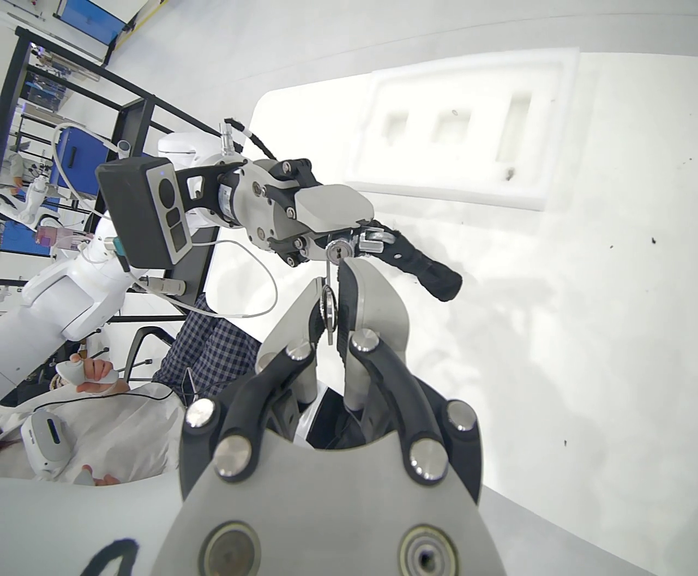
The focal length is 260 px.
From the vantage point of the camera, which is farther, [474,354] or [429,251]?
[429,251]

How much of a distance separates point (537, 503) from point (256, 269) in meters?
0.631

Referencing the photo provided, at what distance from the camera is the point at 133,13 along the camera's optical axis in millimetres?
3149

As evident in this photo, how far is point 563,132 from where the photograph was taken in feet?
0.977

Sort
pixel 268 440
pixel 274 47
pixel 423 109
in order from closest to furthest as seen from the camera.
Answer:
1. pixel 268 440
2. pixel 423 109
3. pixel 274 47

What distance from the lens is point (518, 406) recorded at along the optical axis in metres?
0.326

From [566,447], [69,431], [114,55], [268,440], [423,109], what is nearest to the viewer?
[268,440]

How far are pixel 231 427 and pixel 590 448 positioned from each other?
42.3 cm

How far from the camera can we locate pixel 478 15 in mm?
967

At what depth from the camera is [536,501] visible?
29.8cm

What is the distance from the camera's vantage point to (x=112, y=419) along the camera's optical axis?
26.05 inches

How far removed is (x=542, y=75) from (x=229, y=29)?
9.138 feet

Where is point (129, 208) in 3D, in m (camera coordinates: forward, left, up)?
(0.154, 0.130, 0.043)

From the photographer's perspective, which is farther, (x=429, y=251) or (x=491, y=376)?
(x=429, y=251)

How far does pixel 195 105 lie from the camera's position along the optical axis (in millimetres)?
2158

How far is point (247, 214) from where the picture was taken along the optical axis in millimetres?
238

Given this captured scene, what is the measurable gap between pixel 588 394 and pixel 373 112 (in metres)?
0.518

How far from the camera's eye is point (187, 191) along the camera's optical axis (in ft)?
0.749

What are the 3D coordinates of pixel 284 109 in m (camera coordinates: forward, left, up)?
(0.622, 0.138, 0.412)

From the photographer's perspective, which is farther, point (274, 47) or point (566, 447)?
point (274, 47)

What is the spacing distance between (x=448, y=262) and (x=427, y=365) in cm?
16.0

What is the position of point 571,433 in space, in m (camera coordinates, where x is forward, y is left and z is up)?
(0.291, -0.281, -0.189)

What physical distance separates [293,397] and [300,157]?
0.589 meters
